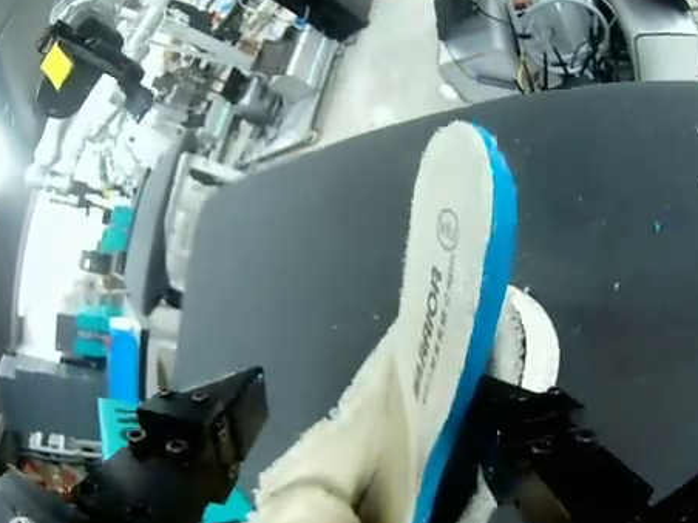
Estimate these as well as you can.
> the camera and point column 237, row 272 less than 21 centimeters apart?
No.
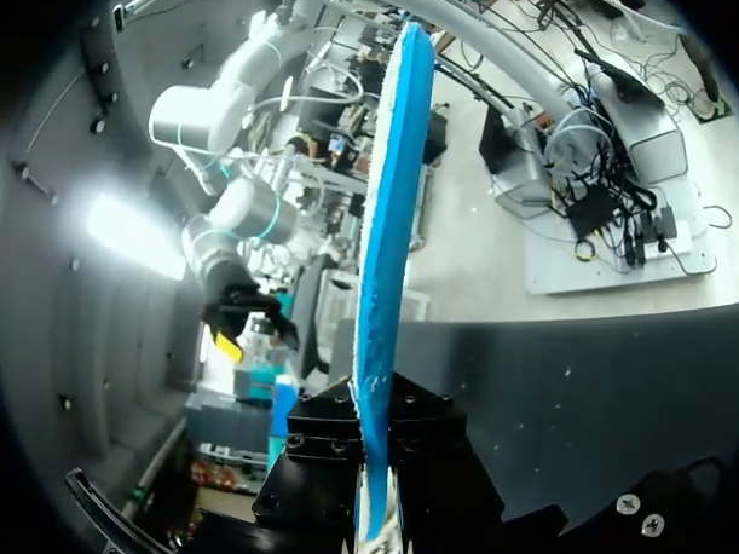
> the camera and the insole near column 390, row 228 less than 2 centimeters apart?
No.
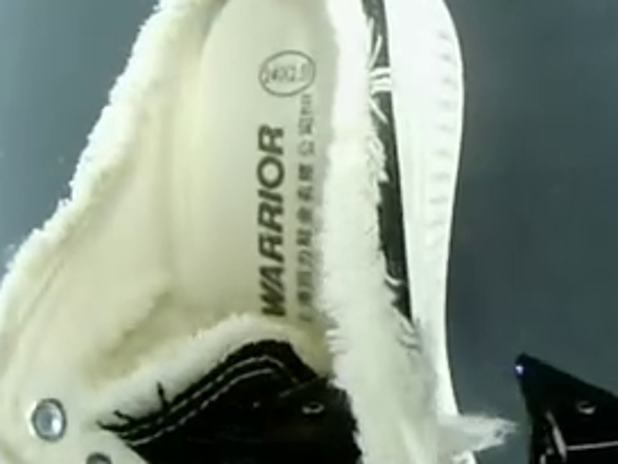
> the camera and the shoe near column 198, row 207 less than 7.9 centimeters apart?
No.
